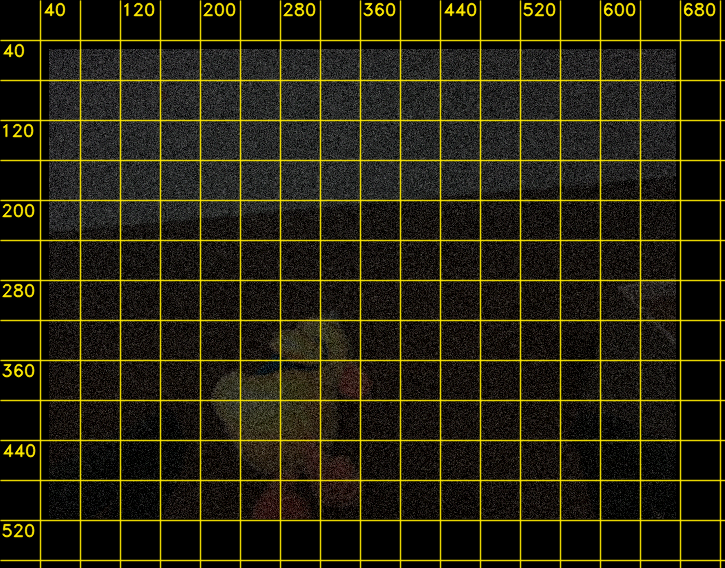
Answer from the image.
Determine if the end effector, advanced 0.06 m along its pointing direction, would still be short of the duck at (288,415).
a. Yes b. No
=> a.
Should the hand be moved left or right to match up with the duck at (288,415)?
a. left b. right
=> a.
